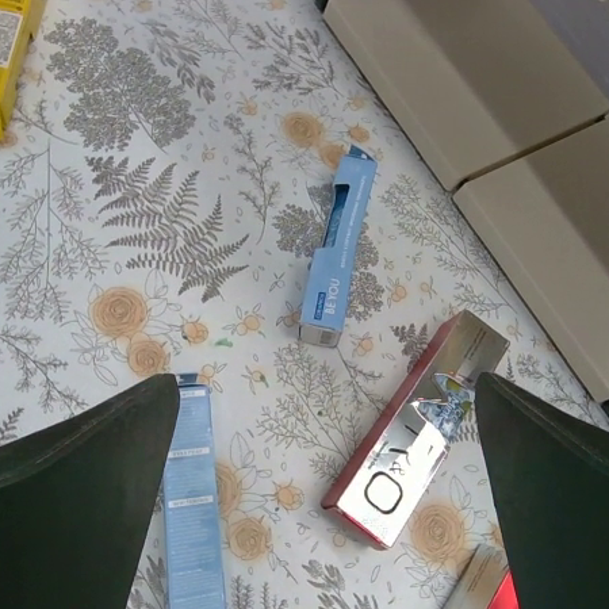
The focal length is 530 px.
Camera view: the yellow toothpaste carton @ (6, 19) left or right of the gripper?
Answer: left
What's the distance to the yellow toothpaste carton @ (6, 19) from the camera position in cm? Leave out the unit.
Answer: 41.5
Along the viewing direction, how far away is the light blue carton @ (326, 291) in cm? Leave out the unit.
Answer: 40.0
